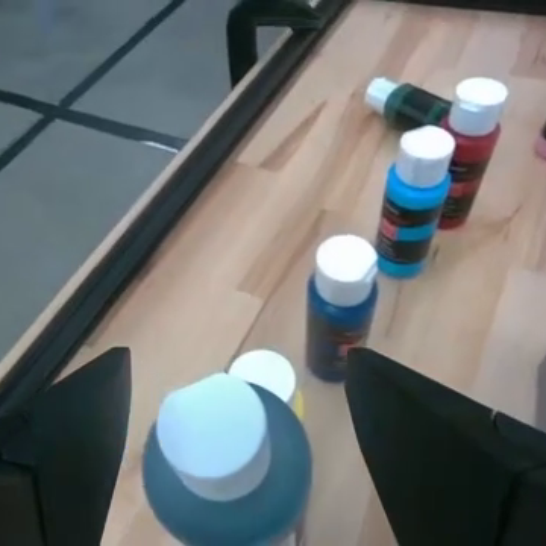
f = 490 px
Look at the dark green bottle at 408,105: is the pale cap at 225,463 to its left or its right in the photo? Left
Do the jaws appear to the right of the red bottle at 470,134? No
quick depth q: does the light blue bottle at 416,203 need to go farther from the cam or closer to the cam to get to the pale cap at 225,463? Closer
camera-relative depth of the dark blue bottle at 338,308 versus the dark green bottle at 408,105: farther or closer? Closer
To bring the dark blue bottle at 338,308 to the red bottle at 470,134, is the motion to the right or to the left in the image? Right
